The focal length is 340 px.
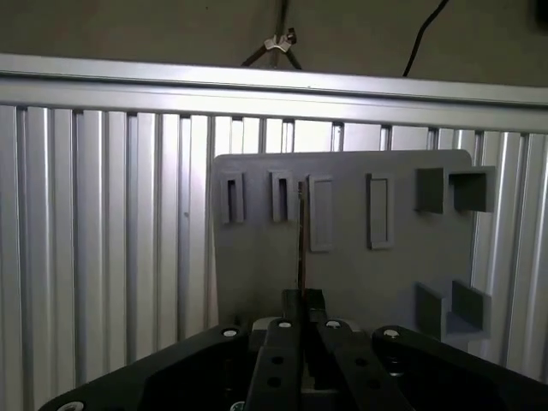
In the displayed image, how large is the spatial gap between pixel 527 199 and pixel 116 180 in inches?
13.18

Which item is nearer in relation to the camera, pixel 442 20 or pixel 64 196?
pixel 64 196

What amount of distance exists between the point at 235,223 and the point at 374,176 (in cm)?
11.1

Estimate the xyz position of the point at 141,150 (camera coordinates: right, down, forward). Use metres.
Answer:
(-0.101, -0.045, 0.256)

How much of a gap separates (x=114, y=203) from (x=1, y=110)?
0.10 meters

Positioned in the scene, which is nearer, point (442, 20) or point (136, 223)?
point (136, 223)

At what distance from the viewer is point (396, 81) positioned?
0.27 m

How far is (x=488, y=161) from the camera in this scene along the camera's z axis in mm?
277

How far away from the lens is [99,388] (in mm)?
81

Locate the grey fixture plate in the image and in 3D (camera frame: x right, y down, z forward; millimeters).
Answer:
(258,258), at (-13, 37, 260)

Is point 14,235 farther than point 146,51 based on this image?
No

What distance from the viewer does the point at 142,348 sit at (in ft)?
0.88

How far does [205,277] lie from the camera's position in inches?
10.51

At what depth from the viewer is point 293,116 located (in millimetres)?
262

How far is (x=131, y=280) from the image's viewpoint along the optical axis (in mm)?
265

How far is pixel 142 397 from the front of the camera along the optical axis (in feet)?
0.26

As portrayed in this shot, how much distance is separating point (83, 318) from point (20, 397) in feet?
0.26

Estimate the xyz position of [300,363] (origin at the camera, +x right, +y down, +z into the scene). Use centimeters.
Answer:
(0.7, 4.3, 9.4)
